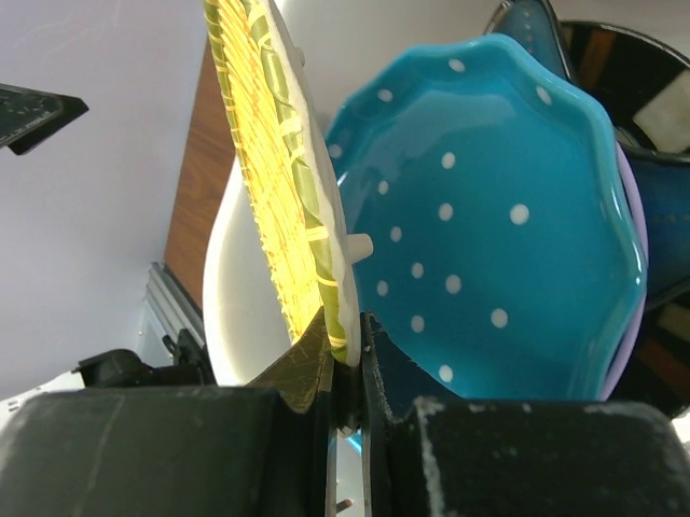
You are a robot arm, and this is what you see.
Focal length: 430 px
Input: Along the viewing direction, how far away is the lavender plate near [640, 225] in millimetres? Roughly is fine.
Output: 124 millimetres
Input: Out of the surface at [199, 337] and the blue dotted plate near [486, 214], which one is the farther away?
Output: The surface at [199, 337]
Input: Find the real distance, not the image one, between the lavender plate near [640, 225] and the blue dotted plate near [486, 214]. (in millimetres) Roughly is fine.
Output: 57 millimetres
